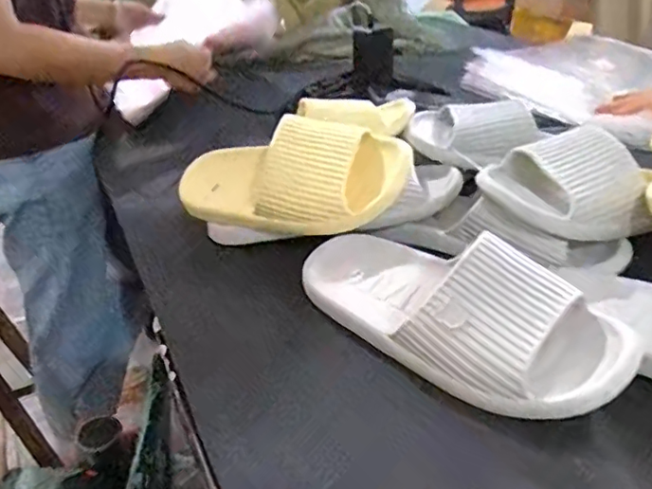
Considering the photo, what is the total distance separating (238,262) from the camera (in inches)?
25.79

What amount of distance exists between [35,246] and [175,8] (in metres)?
0.616

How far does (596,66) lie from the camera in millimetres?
1105

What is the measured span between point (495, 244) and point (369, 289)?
0.123 meters

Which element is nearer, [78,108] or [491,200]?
[491,200]

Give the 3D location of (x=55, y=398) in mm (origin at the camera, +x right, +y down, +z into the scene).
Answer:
(-602, 343, 1302)

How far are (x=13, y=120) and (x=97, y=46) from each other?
7.24 inches

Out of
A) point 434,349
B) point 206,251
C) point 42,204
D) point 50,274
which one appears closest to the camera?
point 434,349

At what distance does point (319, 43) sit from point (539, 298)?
1106 millimetres

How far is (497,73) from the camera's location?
3.661ft

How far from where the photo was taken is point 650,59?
1089 millimetres

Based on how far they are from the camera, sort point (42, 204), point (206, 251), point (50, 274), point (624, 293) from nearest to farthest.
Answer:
point (624, 293), point (206, 251), point (42, 204), point (50, 274)

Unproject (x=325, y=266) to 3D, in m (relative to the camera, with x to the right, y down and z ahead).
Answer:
(0.000, 0.021, 0.547)

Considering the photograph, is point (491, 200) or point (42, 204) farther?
point (42, 204)

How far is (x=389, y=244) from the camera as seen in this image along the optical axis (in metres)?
0.545

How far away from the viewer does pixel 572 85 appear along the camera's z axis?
1075mm

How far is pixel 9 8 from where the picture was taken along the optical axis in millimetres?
832

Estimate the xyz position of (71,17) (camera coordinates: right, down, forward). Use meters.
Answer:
(-0.469, -0.418, 1.078)

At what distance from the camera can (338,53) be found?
141.0 centimetres

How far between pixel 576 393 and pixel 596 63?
907 millimetres

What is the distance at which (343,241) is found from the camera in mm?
561

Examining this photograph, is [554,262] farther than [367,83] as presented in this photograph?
No

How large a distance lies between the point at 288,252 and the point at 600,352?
33.5 cm
